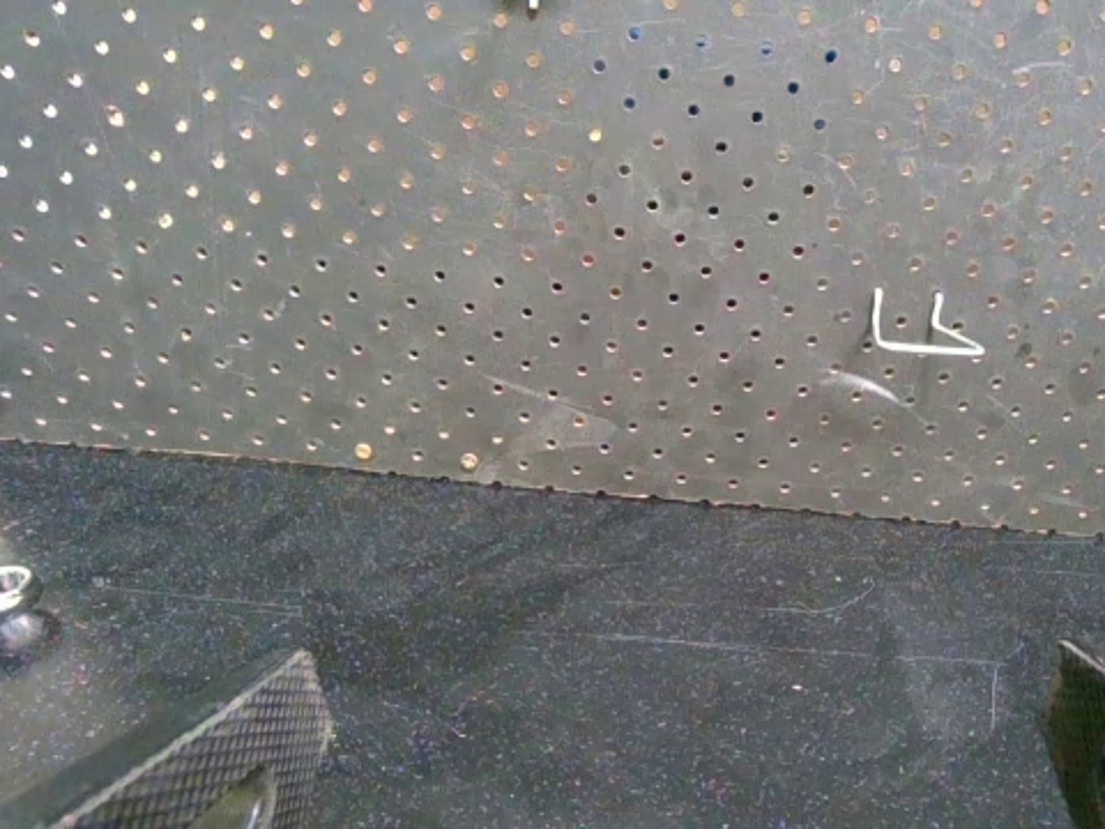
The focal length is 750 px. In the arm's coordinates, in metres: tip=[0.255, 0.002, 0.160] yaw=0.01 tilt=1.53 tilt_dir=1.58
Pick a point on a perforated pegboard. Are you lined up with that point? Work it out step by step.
Perforated pegboard: pixel (376, 233)
Going straight down, the gripper lands: below the image
Offset right in the image: about -0.140 m
Offset up in the image: about 0.245 m
Image right, in the arm's axes = (cos(yaw), sin(yaw)) = (cos(0.01), sin(0.01)) = (1.000, 0.010)
Image up, in the arm's axes = (-sin(yaw), cos(yaw)) = (-0.010, 1.000)
Move = offset right * image right + offset up * image up = -0.140 * (1.000, 0.010) + 0.245 * (-0.010, 1.000) = (-0.142, 0.244) m
New position = tip + move = (0.255, 0.002) + (-0.142, 0.244) = (0.113, 0.246) m
Distance to move = sqrt((-0.142)^2 + 0.244^2) = 0.282 m
Lined up (within 0.02 m)? 0.282 >= 0.02, so no
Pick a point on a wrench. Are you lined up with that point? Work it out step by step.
Wrench: pixel (3, 588)
Going straight down, the gripper lands: below the image
Offset right in the image: about -0.251 m
Offset up in the image: about 0.135 m
Image right, in the arm's axes = (cos(yaw), sin(yaw)) = (cos(0.01), sin(0.01)) = (1.000, 0.010)
Image up, in the arm's axes = (-sin(yaw), cos(yaw)) = (-0.010, 1.000)
Move = offset right * image right + offset up * image up = -0.251 * (1.000, 0.010) + 0.135 * (-0.010, 1.000) = (-0.252, 0.132) m
New position = tip + move = (0.255, 0.002) + (-0.252, 0.132) = (0.003, 0.134) m
Distance to move = sqrt((-0.252)^2 + 0.132^2) = 0.284 m
Lined up (within 0.02 m)? 0.284 >= 0.02, so no
